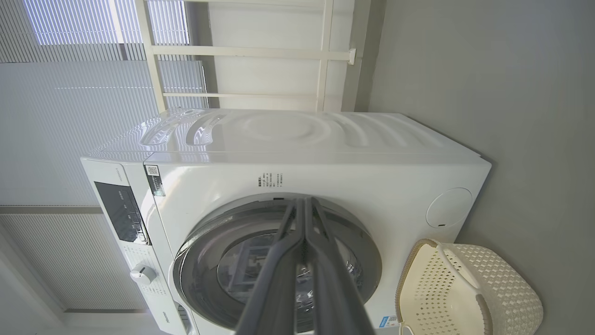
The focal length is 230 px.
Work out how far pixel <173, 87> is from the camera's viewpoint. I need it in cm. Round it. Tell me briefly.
In camera coordinates, pixel <173, 87> has a depth of 97 cm.
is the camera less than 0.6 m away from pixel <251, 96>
no
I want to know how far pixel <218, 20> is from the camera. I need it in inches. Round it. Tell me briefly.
The camera sees pixel <218, 20> at a depth of 34 in.
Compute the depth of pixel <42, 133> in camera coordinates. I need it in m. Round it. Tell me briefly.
The z-distance from the camera to pixel <42, 133> is 1.03 m.
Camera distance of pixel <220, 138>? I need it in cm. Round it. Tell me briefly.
From where the picture was taken, pixel <220, 138> is about 44 cm away.
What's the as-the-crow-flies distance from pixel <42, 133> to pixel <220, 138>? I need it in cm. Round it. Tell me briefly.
Taking depth into account, pixel <42, 133> and pixel <220, 138> are 124 cm apart.
